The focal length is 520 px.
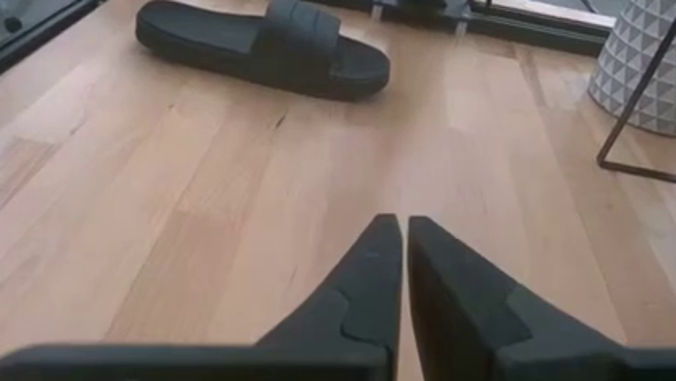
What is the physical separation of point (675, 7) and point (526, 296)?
49.9 centimetres

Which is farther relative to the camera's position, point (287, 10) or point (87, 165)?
point (287, 10)

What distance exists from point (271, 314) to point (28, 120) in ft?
0.781

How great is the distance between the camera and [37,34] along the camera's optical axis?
47.4 cm

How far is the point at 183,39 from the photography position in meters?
0.460

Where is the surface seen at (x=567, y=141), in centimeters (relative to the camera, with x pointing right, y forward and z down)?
(21.1, 47.5, -4.5)

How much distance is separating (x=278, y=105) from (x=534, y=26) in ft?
1.269

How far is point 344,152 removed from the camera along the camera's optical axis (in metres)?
0.407

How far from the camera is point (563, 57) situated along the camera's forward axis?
2.085ft

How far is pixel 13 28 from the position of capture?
2169 millimetres

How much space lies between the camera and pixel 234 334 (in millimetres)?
269

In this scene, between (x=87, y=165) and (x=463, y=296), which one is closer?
(x=463, y=296)

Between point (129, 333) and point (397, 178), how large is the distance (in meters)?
0.211

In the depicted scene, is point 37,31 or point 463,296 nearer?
point 463,296

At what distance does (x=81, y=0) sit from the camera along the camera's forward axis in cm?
55.1

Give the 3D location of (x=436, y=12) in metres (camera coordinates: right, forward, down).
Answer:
(0.120, 0.628, -0.217)

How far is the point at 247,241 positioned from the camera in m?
0.320

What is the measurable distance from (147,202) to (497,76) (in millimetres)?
393

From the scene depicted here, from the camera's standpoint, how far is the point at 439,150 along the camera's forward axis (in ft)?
1.411

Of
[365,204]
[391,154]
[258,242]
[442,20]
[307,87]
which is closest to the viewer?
[258,242]

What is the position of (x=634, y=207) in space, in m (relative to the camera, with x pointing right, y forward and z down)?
(0.236, 0.410, 0.013)

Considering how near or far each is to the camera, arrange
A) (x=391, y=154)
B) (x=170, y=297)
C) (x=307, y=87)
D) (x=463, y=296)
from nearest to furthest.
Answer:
(x=463, y=296) < (x=170, y=297) < (x=391, y=154) < (x=307, y=87)

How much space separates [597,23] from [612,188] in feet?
1.205
